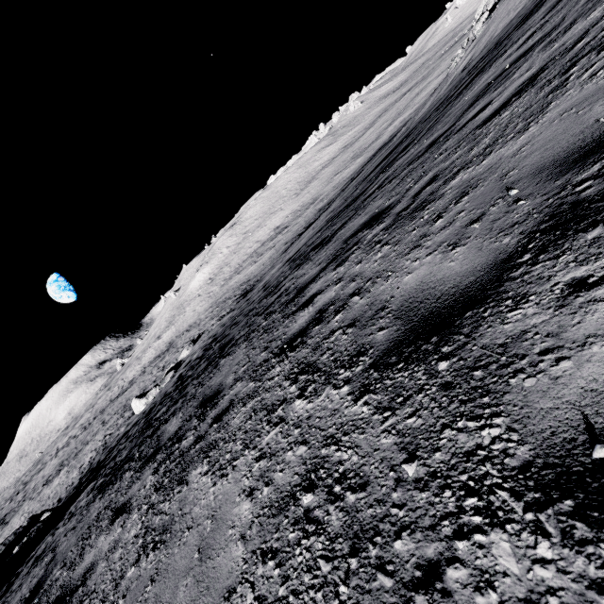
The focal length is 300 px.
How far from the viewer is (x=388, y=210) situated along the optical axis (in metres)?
4.88

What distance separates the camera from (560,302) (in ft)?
4.00

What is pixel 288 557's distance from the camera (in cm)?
137

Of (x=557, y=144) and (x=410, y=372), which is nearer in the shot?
(x=410, y=372)

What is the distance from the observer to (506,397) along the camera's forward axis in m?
1.11

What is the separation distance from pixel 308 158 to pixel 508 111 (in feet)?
269

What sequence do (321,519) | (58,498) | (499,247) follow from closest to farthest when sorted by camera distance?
(321,519)
(499,247)
(58,498)

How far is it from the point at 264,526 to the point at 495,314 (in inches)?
64.3

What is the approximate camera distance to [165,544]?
245 cm

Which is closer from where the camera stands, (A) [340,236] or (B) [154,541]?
(B) [154,541]

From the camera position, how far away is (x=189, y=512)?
99.3 inches

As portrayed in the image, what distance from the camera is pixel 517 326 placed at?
1.30m

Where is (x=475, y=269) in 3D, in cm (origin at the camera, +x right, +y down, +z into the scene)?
(105, -20, 184)

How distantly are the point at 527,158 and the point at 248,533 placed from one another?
10.7 ft

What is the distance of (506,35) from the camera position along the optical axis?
29.3 ft

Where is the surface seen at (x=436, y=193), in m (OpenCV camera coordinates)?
(1.57, -1.26, 3.53)

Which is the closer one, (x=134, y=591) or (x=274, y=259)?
(x=134, y=591)

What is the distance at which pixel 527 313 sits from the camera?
1304 mm

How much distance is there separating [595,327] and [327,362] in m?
1.74

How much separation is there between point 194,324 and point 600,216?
4914 cm

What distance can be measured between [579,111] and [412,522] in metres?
2.99

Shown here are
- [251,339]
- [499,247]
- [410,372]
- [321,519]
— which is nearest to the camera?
[321,519]

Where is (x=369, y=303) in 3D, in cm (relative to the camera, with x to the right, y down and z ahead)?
(61, 1, 273)
